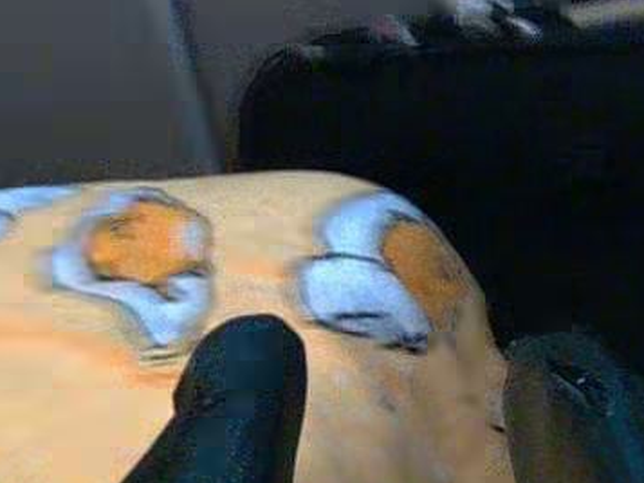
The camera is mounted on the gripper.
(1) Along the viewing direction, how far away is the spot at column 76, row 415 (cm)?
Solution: 42.4 centimetres
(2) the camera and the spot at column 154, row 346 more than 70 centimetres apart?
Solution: no
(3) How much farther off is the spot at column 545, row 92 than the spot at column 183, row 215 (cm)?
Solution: 33.6 centimetres
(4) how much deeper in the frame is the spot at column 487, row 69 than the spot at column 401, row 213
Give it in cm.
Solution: 34.6 centimetres
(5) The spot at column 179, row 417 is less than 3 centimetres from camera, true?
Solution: no
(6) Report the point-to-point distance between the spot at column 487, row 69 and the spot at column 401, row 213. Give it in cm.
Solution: 42.4 centimetres
